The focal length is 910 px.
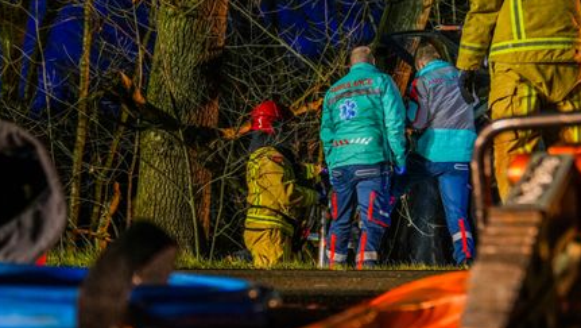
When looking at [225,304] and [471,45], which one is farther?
[471,45]

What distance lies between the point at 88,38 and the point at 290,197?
2860 millimetres

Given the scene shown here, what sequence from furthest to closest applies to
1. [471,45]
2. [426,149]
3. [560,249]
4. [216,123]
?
[216,123], [426,149], [471,45], [560,249]

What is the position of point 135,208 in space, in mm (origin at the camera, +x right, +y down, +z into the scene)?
(-1578, 453, 9397)

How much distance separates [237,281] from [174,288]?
337 mm

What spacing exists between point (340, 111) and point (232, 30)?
10.2ft

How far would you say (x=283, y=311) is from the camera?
254 cm

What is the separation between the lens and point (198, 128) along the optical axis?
9.21 metres

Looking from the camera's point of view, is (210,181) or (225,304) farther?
(210,181)

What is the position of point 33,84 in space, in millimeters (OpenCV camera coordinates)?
(-3095, -958, 11117)

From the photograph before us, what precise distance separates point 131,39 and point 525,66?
574cm

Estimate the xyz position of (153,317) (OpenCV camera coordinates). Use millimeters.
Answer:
(-283, 317, 1901)

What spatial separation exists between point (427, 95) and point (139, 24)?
3.46 meters

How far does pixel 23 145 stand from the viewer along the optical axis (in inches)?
103

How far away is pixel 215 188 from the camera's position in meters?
9.99

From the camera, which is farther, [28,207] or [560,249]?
[28,207]

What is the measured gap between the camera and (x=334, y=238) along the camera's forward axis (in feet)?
27.5

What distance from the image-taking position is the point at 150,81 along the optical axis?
922 cm

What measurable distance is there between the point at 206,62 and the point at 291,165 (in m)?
1.34

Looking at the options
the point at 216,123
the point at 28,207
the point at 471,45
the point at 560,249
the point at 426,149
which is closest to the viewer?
the point at 560,249

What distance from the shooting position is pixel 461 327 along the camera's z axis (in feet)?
5.74

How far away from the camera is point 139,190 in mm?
9282

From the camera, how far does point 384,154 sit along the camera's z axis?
26.2 ft
